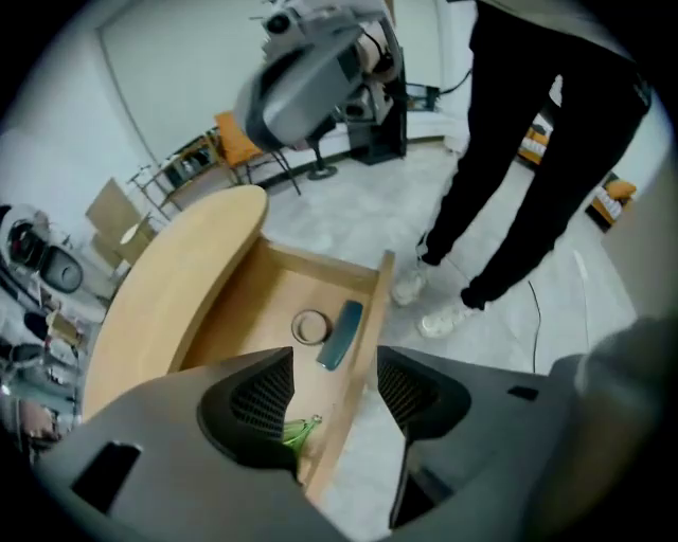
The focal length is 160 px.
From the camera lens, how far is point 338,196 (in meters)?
1.079

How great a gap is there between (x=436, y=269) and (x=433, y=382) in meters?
0.692

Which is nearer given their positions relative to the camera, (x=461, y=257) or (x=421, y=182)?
(x=461, y=257)

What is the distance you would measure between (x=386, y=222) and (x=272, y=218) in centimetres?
78.3

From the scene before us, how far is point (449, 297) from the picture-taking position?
54.0 cm

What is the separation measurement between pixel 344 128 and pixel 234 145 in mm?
1009

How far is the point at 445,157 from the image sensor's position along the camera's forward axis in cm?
126.8

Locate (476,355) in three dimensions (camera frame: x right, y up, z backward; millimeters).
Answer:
(468, -285, -407)

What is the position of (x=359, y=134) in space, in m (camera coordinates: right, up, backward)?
(0.195, 1.219, -1.173)

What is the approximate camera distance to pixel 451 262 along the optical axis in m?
0.620

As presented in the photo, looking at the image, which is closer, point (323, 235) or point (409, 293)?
point (409, 293)

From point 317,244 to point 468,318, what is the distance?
2.485 ft

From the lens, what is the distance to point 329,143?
1.312 metres

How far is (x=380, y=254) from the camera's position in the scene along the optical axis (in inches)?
28.46

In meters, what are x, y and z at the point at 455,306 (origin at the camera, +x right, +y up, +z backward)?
(0.377, -0.113, -0.444)

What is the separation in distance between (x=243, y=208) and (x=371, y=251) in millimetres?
575

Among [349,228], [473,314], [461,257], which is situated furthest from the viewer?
[349,228]

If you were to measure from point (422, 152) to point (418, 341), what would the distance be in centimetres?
186.4

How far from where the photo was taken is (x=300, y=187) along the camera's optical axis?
50.60 inches

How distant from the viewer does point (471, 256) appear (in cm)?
61.1

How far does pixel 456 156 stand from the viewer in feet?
4.169

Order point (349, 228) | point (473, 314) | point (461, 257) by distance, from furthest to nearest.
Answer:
point (349, 228) > point (461, 257) > point (473, 314)
